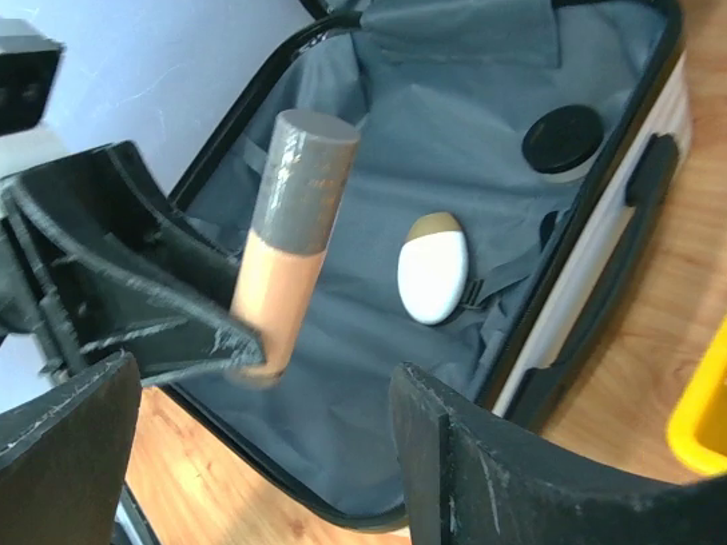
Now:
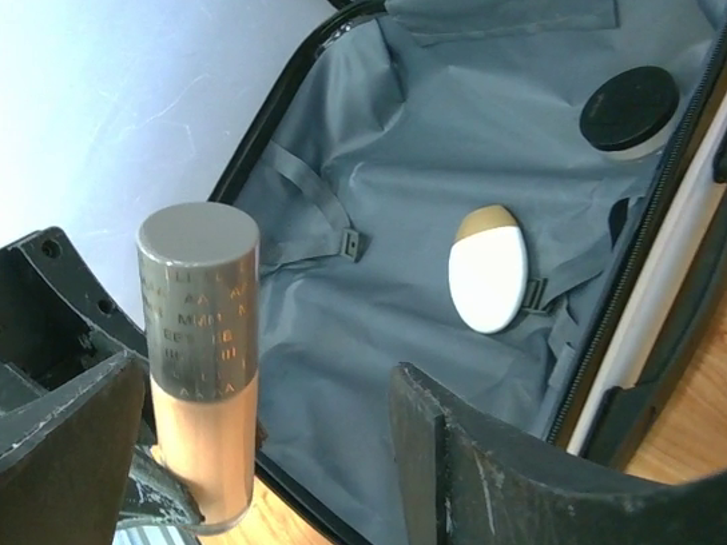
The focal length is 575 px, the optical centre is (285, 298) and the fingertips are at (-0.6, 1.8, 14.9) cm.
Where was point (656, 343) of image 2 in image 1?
[569, 335]
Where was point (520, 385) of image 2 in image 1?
[454, 368]
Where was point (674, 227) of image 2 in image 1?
[589, 240]
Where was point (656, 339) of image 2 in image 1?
[570, 332]
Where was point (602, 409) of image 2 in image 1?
[520, 384]
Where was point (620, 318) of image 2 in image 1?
[541, 312]
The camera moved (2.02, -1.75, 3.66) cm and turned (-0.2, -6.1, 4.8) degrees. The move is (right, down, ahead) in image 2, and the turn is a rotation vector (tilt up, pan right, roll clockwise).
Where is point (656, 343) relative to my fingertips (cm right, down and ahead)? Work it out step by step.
Same point in image 1: (569, 335)
Lens distortion: small
Without the rotation = (569, 335) rotated by (0.2, 6.1, -4.8) degrees = (652, 307)
Disparity in y = 307 - 343 = -36 px
Pixels from centre = 307 - 298 = 9 px
Depth = (focal length · move down - pixels from centre · move ahead) / disparity = (575 · (-1.75) - 9 · 3.66) / (-36) = (-1006.25 - 32.94) / (-36) = -1039.19 / (-36) = 28.9 cm
Right of the camera ≈ 18.9 cm
Down from the camera ≈ 2.3 cm
Offset = (right, down, depth) - fingertips = (18.9, 2.3, 28.9) - (-0.6, 1.8, 14.9) = (19.5, 0.5, 14.0) cm
Is that point where the fingertips would close? no
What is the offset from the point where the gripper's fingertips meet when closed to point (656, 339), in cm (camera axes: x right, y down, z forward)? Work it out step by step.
Same point in image 1: (570, 332)
Lens distortion: small
Without the rotation = (570, 332) rotated by (0.2, 6.1, -4.8) degrees = (653, 304)
Disparity in y = 304 - 339 = -35 px
Pixels from centre = 304 - 298 = 6 px
Depth = (focal length · move down - pixels from centre · move ahead) / disparity = (575 · (-1.75) - 6 · 3.66) / (-35) = (-1006.25 - 21.96) / (-35) = -1028.21 / (-35) = 29.4 cm
Right of the camera ≈ 19.2 cm
Down from the camera ≈ 2.1 cm
Offset = (right, down, depth) - fingertips = (19.2, 2.1, 29.4) - (-0.6, 1.8, 14.9) = (19.8, 0.3, 14.5) cm
Is that point where the fingertips would close? no
